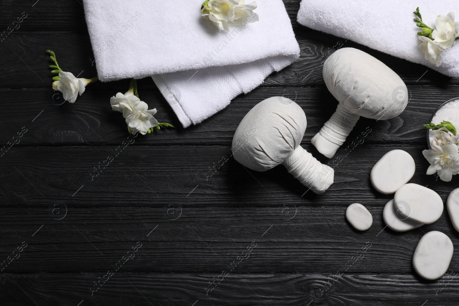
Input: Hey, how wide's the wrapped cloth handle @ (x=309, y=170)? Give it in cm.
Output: 3.6
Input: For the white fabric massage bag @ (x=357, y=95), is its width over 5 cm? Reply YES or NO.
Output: YES
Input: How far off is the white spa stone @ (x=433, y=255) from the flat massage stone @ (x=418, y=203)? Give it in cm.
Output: 7.5
